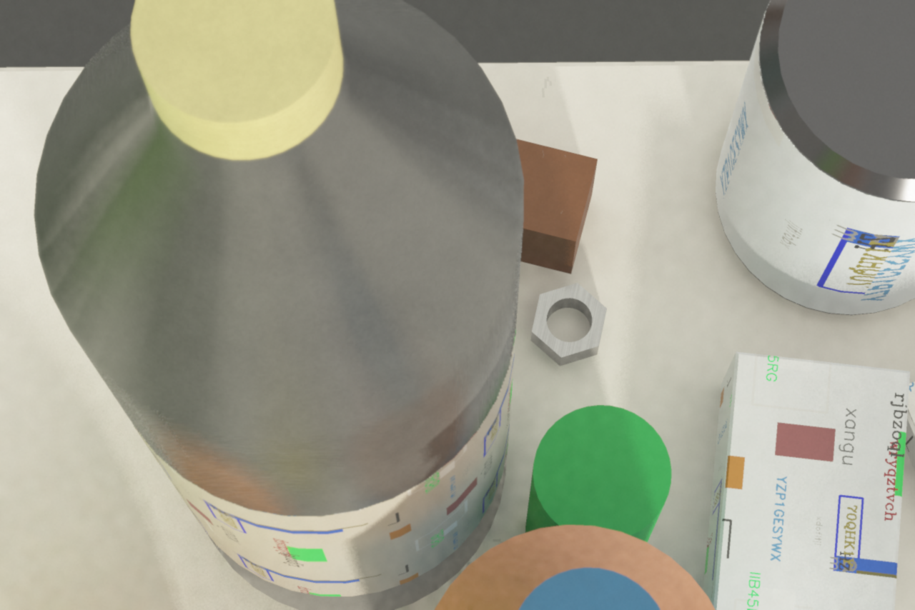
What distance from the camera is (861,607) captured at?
0.574m

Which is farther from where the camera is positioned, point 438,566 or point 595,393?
point 595,393

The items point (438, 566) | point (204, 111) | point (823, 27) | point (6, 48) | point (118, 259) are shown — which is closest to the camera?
point (204, 111)

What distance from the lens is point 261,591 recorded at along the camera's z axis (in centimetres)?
61.2

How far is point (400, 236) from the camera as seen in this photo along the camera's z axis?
0.366 meters

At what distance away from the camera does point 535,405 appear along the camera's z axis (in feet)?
2.058

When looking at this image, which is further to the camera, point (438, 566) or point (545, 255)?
point (545, 255)

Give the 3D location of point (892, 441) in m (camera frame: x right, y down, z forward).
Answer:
(0.114, 0.036, 0.586)

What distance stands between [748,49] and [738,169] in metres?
0.772

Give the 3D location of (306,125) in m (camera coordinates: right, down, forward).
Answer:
(-0.023, -0.027, 0.332)

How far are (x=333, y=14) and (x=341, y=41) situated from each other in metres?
0.027

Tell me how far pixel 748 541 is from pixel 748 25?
81.6cm

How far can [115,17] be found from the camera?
1359 millimetres

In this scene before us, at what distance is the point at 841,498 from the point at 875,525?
0.43 inches

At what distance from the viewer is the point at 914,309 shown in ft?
2.080

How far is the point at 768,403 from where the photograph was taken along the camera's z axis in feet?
1.931

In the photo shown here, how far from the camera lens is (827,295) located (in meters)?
0.614

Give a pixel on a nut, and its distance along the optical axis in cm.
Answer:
(572, 301), 62.8 cm

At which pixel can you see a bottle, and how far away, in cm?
[298,281], 36.0 cm
